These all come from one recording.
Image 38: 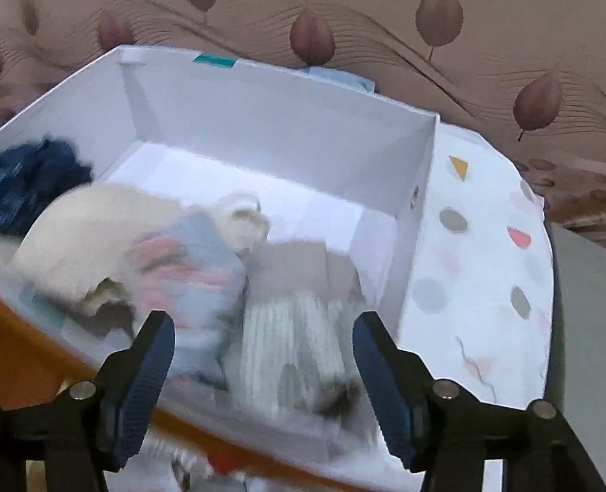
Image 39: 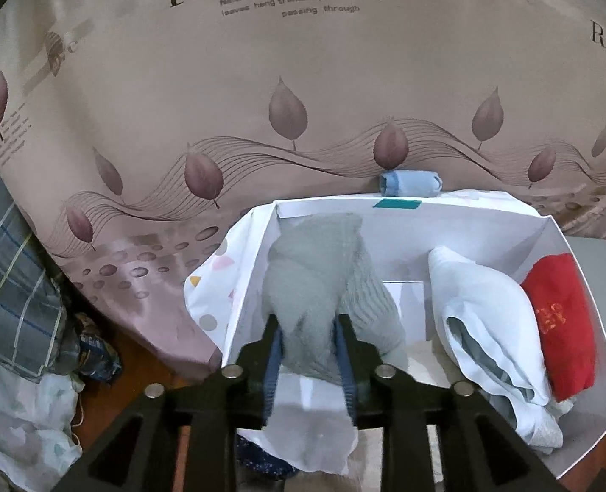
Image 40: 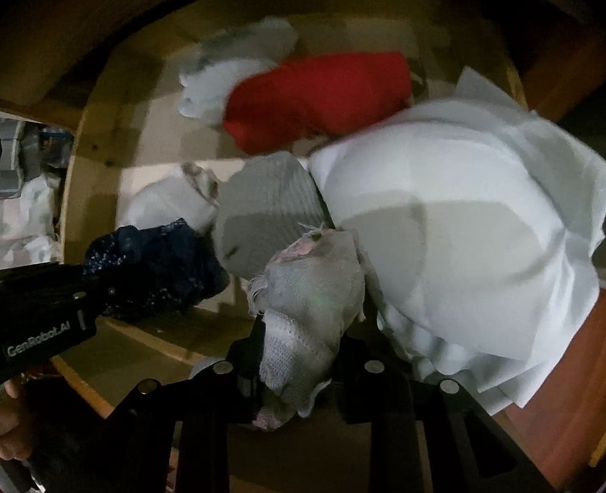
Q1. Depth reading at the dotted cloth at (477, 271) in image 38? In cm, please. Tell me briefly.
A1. The depth is 30.5 cm.

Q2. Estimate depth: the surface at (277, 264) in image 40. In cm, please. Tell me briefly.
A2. I'd estimate 10.4 cm.

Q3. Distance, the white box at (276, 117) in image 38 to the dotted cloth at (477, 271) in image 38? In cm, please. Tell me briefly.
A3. It's about 22.3 cm.

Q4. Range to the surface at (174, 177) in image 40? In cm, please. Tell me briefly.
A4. Estimated at 16.3 cm.

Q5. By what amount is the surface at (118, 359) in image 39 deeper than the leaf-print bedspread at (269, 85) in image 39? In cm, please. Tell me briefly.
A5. Around 40.8 cm deeper.

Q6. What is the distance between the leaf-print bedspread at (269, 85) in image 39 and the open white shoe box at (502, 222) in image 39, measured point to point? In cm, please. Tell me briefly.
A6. 30.7 cm

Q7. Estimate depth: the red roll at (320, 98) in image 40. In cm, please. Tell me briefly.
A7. About 13.0 cm.

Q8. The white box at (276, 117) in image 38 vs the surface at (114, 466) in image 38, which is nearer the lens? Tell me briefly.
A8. The surface at (114, 466) in image 38 is nearer.

